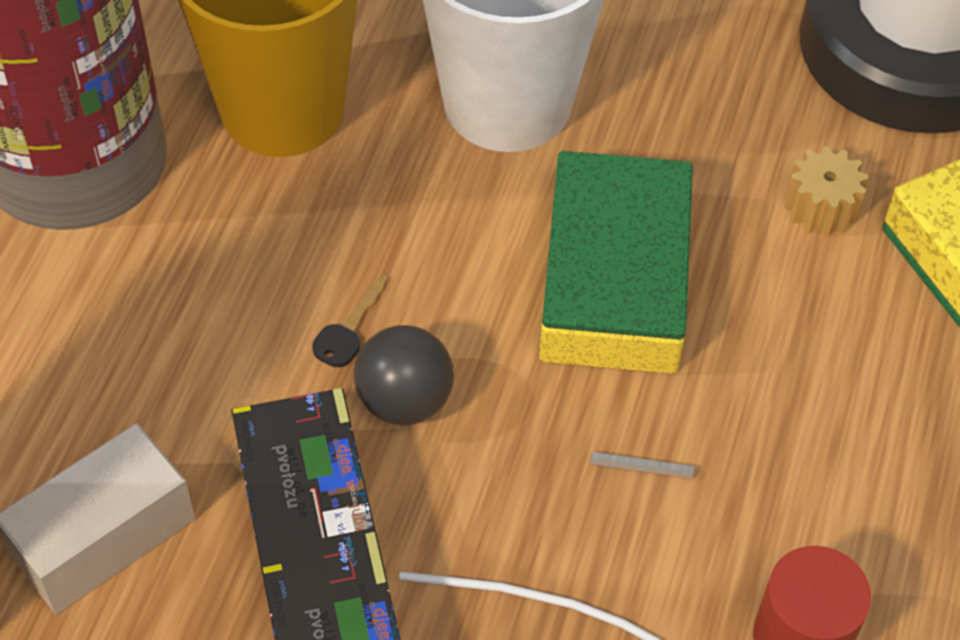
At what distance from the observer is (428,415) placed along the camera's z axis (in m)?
0.78

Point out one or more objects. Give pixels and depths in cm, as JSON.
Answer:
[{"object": "sponge", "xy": [618, 262], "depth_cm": 80.2}]

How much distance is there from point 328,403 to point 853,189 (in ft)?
0.87

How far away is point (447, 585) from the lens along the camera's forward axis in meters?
0.75

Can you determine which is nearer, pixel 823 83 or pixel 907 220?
pixel 907 220

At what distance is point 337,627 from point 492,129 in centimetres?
26.8

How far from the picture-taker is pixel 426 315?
826 millimetres

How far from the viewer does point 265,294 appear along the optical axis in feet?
2.73

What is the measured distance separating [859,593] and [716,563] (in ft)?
0.24

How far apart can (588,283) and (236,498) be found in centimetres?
17.6

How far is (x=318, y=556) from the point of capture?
719mm

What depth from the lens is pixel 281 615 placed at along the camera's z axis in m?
0.70

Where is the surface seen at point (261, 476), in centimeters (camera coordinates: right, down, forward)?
(-8.8, 6.3, 73.8)

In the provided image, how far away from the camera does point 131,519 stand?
0.73 m

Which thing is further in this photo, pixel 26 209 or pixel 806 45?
pixel 806 45

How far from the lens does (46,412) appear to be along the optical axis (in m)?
0.80

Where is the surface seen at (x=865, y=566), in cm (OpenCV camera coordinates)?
(15.9, 10.2, 76.0)

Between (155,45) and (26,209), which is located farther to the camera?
(155,45)
